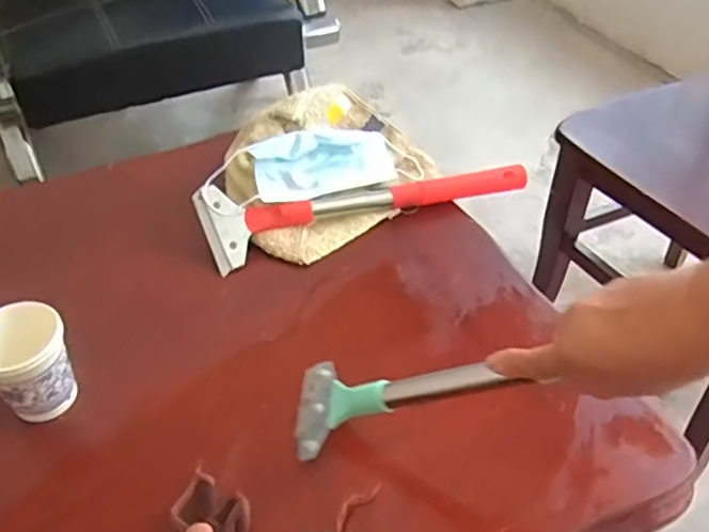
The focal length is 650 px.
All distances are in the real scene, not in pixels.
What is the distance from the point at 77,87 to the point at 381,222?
72.1cm

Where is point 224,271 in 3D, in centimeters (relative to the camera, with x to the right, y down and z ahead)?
(-13.9, 0.6, 70.2)

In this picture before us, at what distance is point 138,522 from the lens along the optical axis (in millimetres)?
508

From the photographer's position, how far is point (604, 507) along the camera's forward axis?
1.718 feet

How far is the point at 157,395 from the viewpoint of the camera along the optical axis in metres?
0.597

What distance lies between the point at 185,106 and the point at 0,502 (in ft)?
4.484

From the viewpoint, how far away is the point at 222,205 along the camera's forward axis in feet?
2.361

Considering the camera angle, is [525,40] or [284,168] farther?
[525,40]

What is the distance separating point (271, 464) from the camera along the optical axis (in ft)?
1.809

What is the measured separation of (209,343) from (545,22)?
188.2 cm

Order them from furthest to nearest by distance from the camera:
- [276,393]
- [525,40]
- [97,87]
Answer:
[525,40]
[97,87]
[276,393]

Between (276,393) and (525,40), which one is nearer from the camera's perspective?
(276,393)

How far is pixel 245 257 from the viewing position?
0.710 metres

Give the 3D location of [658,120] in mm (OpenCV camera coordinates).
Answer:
(464, -223, 1001)

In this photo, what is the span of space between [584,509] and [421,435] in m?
0.157

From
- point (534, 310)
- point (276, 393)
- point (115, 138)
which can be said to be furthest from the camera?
point (115, 138)

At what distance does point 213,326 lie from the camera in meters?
0.652

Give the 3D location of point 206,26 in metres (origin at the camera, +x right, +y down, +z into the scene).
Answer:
(-0.274, -0.445, 1.214)

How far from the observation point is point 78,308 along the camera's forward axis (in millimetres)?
657

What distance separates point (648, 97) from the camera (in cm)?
99.7

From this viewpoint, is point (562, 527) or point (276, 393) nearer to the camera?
point (562, 527)

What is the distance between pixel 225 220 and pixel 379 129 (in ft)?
0.817

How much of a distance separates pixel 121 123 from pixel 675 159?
1.286 metres
